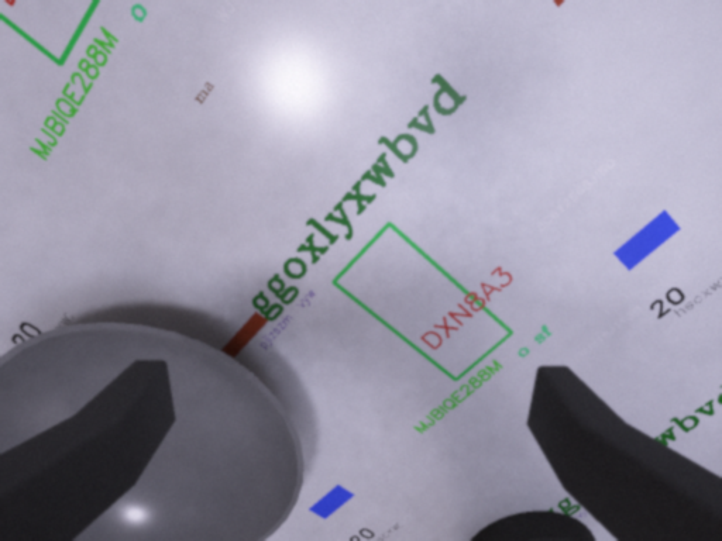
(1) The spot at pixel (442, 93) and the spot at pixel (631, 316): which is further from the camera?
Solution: The spot at pixel (631, 316).
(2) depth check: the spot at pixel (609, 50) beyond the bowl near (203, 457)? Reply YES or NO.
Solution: NO.
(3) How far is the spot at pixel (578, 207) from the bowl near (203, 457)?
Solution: 23.5 cm.
